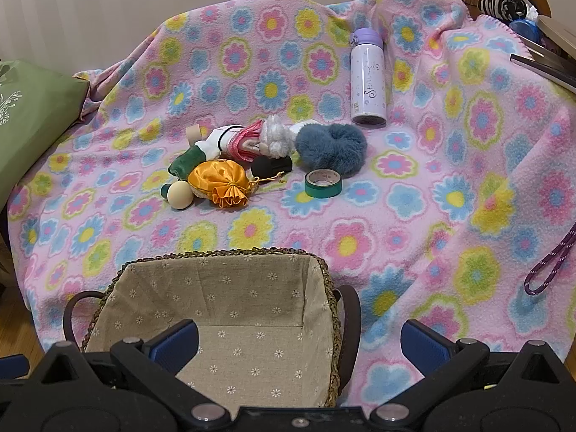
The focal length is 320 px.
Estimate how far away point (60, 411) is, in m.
0.04
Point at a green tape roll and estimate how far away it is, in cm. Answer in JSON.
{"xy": [322, 183], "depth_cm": 39.3}
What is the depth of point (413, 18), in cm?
42.8
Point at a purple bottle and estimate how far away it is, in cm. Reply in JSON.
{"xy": [368, 77], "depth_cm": 48.7}
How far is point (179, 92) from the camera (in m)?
0.56
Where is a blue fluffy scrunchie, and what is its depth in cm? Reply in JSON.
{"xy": [331, 147], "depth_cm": 40.2}
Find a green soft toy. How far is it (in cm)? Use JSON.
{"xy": [185, 162], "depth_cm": 40.8}
